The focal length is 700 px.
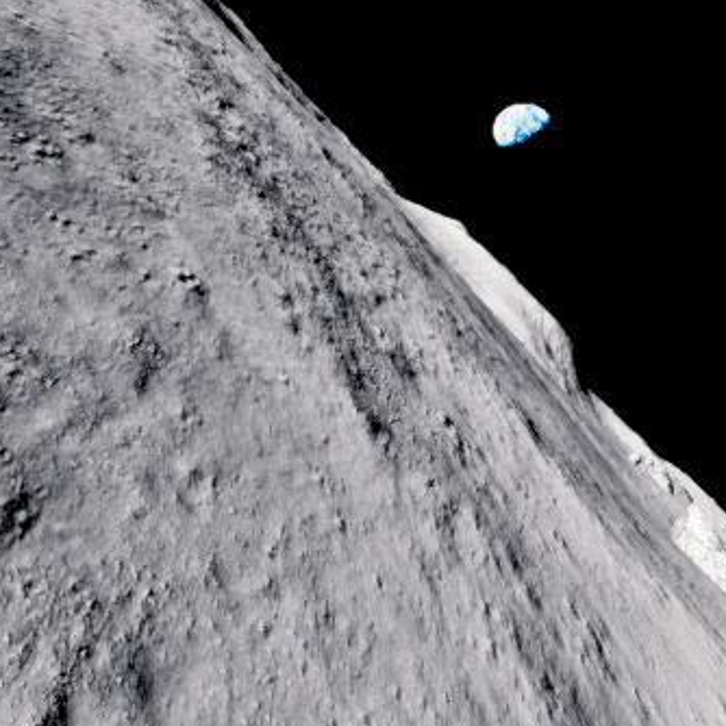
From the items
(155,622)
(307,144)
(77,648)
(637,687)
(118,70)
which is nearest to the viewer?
(77,648)

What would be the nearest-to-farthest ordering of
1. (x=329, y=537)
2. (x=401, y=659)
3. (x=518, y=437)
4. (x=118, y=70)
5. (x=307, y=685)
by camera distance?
(x=307, y=685) → (x=401, y=659) → (x=329, y=537) → (x=118, y=70) → (x=518, y=437)

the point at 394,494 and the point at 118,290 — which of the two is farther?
the point at 394,494

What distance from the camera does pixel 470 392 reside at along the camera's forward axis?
110 ft

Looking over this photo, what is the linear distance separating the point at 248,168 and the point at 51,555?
2342 centimetres

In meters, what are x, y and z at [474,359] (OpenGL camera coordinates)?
(7.02, 0.32, -42.57)

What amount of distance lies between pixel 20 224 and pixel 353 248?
23.6 meters

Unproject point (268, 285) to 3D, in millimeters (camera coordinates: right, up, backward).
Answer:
(-2698, 2454, -21791)

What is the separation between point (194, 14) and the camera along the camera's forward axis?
5826cm

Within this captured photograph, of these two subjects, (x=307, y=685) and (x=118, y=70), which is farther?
(x=118, y=70)

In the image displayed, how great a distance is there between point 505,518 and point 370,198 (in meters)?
45.9

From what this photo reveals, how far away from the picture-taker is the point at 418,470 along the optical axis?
20546mm

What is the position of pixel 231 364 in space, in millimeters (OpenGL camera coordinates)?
(-2765, 102, -16468)

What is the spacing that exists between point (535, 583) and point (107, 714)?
576 inches

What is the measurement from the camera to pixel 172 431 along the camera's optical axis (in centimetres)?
1321

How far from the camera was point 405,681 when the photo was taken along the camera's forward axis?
13.3m

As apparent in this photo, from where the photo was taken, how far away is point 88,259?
14.8 meters

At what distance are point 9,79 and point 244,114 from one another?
23.5 meters

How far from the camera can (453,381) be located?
1273 inches

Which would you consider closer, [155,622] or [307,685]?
[155,622]

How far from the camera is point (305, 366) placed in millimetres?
19583

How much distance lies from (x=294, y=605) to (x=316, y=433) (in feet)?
17.4
